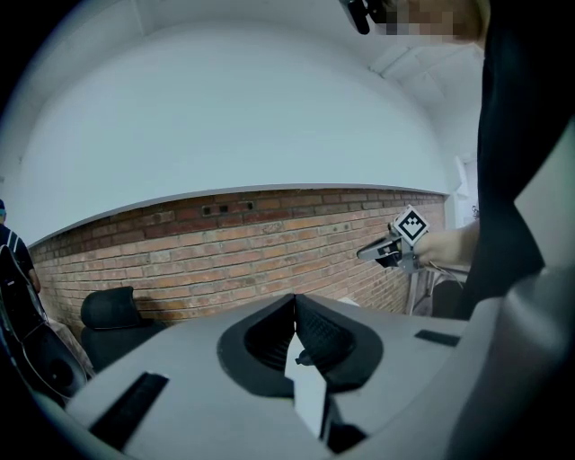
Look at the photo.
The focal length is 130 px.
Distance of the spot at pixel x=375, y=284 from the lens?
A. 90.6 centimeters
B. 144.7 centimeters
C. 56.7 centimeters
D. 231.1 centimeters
A. 90.6 centimeters
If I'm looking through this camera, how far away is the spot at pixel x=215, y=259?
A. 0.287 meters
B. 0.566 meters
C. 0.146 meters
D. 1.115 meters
B. 0.566 meters
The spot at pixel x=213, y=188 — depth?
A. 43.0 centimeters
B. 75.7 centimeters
A. 43.0 centimeters
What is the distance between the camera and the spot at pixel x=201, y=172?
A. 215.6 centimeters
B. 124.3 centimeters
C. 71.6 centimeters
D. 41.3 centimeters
D. 41.3 centimeters
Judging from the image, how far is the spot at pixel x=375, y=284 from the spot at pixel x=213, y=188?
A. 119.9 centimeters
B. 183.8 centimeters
A. 119.9 centimeters
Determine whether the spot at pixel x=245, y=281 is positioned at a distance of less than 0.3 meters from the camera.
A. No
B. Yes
A. No
